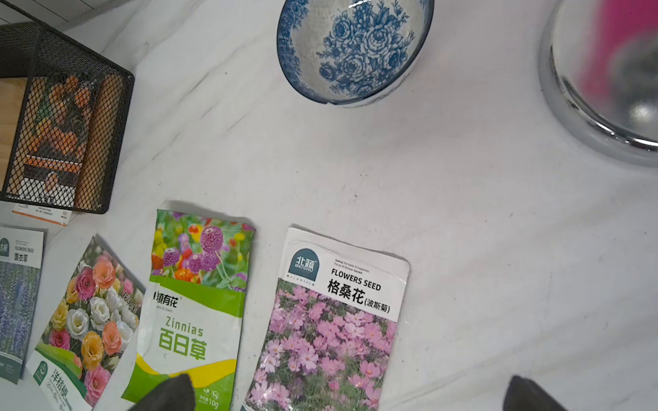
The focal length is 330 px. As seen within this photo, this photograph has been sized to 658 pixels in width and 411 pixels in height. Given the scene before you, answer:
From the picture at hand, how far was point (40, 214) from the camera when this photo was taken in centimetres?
46.7

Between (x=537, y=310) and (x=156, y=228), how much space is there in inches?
13.93

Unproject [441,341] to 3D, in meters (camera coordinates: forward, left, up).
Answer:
(0.237, -0.083, -0.093)

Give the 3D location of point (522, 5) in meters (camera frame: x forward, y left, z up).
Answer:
(0.245, -0.149, 0.143)

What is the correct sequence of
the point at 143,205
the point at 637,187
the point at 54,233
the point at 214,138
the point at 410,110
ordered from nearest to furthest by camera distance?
1. the point at 637,187
2. the point at 410,110
3. the point at 214,138
4. the point at 143,205
5. the point at 54,233

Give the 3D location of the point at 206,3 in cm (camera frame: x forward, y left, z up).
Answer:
(39.0, 13.8, 21.4)

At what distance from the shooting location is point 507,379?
0.216m

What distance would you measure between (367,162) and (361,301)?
107 mm

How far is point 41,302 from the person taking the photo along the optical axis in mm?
440

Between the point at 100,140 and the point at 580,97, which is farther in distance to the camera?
the point at 100,140

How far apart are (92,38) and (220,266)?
1.233ft

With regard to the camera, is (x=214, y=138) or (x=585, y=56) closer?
(x=585, y=56)

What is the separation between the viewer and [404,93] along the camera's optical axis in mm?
275

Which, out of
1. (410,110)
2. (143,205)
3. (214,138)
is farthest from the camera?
(143,205)

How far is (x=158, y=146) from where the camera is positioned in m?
0.391

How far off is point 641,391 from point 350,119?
0.872ft

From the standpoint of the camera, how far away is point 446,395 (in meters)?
0.231

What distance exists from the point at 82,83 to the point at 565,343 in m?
0.535

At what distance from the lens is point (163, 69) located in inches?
15.98

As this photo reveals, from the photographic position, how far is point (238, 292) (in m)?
0.311

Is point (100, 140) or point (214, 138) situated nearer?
point (214, 138)

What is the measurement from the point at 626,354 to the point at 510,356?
6.6 centimetres

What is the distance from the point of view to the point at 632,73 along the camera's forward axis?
19.4 centimetres
